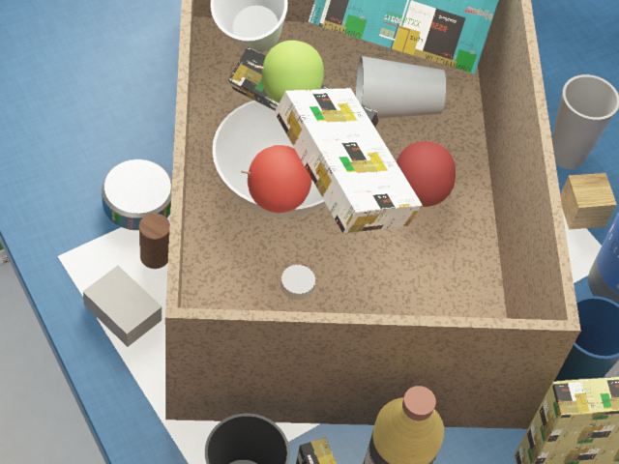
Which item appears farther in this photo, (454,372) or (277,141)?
(277,141)

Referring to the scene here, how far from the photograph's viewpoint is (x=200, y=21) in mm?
1738

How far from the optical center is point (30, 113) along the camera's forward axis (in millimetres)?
1632

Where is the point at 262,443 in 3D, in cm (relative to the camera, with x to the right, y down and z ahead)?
(-4.9, 22.0, 136.3)

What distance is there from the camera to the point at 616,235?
1.467 metres

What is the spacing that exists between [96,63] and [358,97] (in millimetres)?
340

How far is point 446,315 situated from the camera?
151.8 centimetres

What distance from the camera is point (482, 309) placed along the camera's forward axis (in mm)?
1526

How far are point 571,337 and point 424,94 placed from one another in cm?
45.5

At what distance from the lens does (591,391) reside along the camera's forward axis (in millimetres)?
1283

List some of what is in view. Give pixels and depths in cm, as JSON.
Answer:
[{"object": "box", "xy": [347, 159], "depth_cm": 142.2}, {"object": "cube", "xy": [587, 201], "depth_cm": 157.3}]

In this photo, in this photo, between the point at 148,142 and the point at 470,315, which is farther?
the point at 148,142

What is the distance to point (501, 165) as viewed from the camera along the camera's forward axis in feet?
5.180

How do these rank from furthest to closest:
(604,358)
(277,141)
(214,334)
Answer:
(277,141), (604,358), (214,334)

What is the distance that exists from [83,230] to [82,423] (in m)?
0.904

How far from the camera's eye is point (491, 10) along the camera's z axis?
5.126ft

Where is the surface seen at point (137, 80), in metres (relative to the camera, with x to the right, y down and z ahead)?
(-0.220, -0.194, 1.677)

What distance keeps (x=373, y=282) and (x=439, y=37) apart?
0.302 metres
